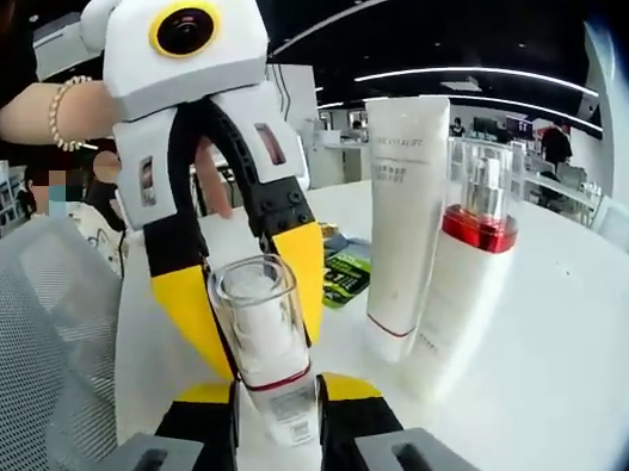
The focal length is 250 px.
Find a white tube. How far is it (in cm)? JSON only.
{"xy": [407, 125], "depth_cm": 11.0}
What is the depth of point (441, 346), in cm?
11.8
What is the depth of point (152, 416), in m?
0.154
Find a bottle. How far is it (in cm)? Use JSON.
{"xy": [253, 292], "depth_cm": 8.0}
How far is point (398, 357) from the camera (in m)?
0.176
